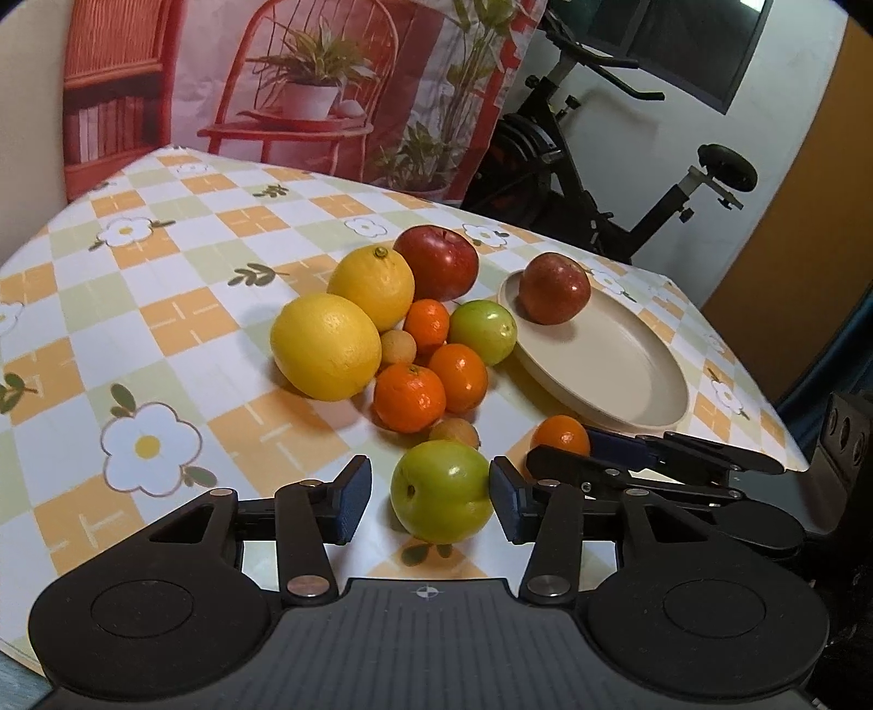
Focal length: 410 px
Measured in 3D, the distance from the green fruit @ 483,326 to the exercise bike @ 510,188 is 50.3 inches.
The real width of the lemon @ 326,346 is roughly 2.0 inches.
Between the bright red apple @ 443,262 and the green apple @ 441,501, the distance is 7.3 inches.
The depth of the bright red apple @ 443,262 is 11.2 inches.
